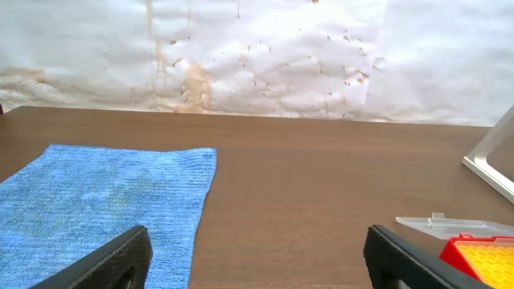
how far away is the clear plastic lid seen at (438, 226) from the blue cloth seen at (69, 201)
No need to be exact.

485 mm

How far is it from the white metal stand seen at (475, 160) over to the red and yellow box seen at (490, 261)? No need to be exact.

298 mm

